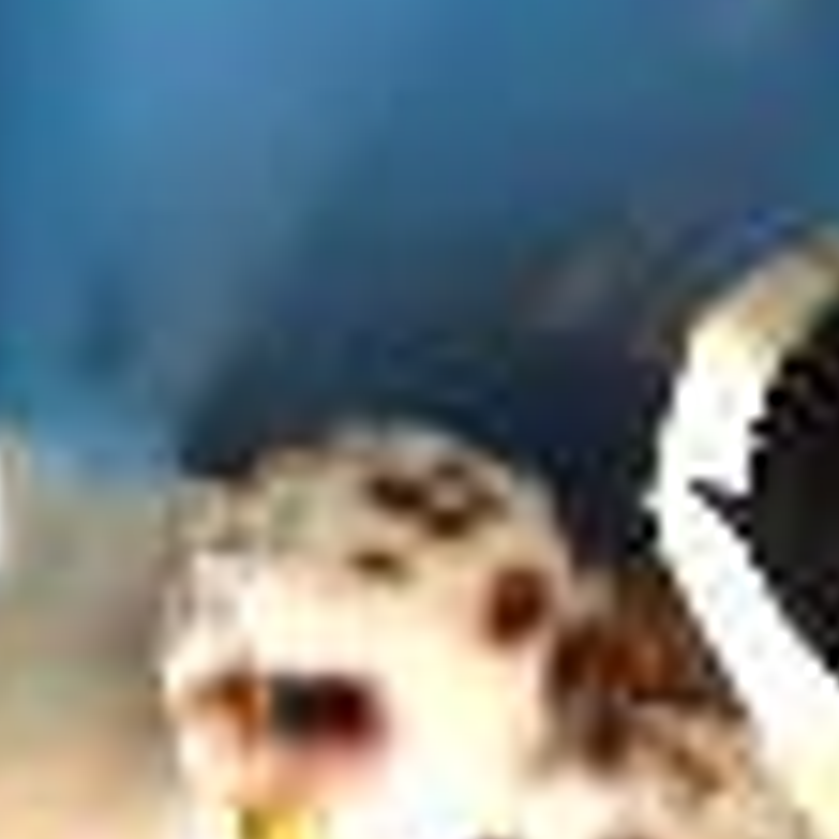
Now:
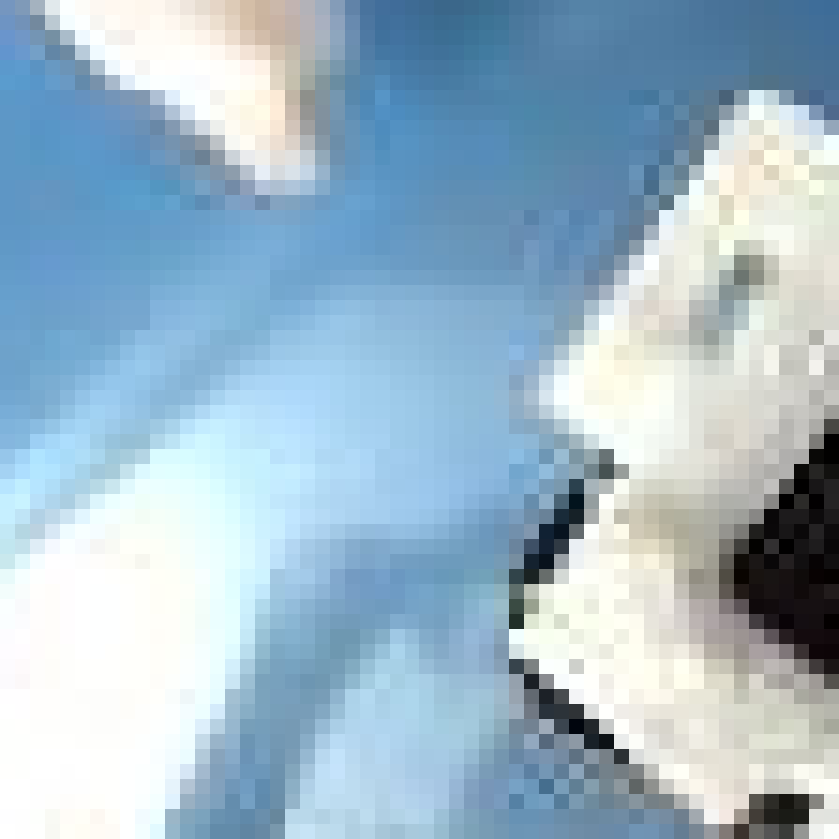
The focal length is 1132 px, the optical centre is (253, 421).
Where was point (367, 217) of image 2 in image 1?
out of view
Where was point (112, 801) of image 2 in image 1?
out of view
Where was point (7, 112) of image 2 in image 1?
hidden
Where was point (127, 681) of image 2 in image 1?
out of view
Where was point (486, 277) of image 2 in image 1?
out of view
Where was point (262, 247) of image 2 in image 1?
out of view
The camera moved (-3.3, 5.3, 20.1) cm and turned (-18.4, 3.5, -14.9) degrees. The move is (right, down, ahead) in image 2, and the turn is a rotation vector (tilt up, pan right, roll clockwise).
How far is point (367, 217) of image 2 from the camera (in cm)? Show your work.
Match in image 1: out of view, so can't triangulate
Depth ≈ 13.7 cm
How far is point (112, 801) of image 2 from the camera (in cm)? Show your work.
Match in image 1: out of view, so can't triangulate
Depth ≈ 21.4 cm
